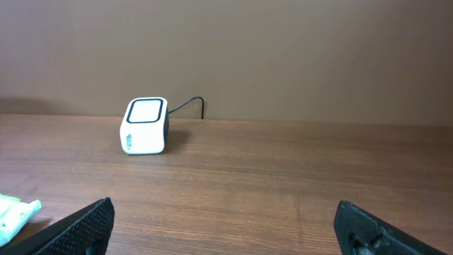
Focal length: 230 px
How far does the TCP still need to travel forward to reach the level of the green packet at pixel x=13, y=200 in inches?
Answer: Around 6.7 inches
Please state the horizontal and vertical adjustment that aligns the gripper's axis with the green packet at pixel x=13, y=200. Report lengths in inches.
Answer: Left by 11.6 inches, down by 6.0 inches
